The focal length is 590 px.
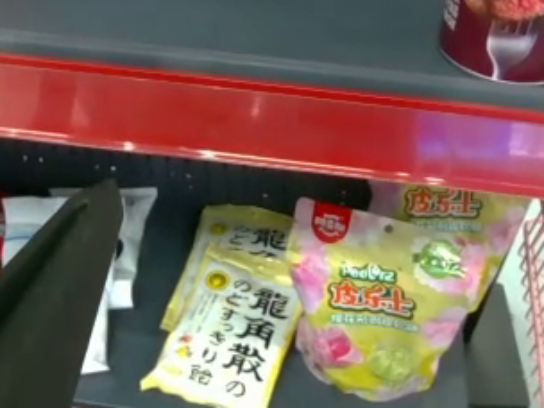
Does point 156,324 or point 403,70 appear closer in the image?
point 403,70

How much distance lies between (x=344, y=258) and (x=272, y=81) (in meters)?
0.28

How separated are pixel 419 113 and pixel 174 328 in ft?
1.46

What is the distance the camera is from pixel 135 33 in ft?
0.96

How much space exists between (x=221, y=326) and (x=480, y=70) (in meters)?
0.44

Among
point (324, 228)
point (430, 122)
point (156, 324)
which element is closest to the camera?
point (430, 122)

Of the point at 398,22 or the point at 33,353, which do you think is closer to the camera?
the point at 33,353

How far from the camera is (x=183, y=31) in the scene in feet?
0.96

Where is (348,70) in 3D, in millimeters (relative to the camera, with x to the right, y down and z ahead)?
(35, -61, 269)

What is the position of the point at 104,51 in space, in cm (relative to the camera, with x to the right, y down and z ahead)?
(-7.9, -7.2, 28.1)

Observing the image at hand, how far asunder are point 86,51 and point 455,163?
0.18m

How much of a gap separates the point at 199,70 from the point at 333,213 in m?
0.27

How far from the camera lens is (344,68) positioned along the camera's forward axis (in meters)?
0.27

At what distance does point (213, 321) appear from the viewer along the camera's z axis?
0.63m

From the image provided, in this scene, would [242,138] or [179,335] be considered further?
[179,335]

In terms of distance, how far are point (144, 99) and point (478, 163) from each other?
160 mm

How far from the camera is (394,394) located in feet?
1.94

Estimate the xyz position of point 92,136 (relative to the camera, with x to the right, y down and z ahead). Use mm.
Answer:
(-88, -33, 292)

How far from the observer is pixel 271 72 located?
272 mm

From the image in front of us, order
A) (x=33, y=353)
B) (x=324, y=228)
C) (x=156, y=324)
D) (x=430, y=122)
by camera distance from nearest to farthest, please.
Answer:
(x=33, y=353), (x=430, y=122), (x=324, y=228), (x=156, y=324)

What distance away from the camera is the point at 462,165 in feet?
0.89

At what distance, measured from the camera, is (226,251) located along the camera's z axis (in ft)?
2.30

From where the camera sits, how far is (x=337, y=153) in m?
0.28
